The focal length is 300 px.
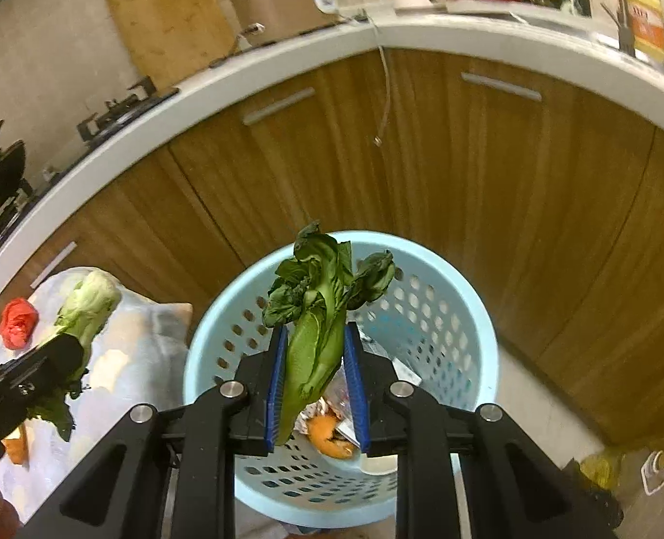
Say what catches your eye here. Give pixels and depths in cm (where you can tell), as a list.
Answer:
- basket [460,315]: 23.4 cm
- crumpled red bag [18,322]
- orange scrap [18,448]
- orange peel [330,433]: 35.5 cm

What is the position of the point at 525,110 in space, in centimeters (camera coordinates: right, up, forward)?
(29.1, 23.1, 32.6)

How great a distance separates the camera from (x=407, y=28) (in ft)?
1.231

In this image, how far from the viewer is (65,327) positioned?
0.095 metres

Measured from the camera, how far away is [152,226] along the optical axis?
1.465ft

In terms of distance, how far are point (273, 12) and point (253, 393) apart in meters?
0.754

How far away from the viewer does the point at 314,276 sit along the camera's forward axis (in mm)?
112

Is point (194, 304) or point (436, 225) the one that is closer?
point (194, 304)

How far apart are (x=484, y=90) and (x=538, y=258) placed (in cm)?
32.5

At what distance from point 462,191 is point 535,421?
671 millimetres

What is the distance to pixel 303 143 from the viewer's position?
52.6cm

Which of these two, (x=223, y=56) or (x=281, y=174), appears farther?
(x=223, y=56)

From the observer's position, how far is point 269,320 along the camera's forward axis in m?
0.119

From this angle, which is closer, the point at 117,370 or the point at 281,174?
the point at 117,370

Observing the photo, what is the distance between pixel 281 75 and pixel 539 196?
476 millimetres

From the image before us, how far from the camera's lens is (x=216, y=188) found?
48.2cm

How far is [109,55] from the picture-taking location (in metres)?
0.533

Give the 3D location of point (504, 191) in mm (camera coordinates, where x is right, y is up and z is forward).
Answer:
(320, 140, 468)
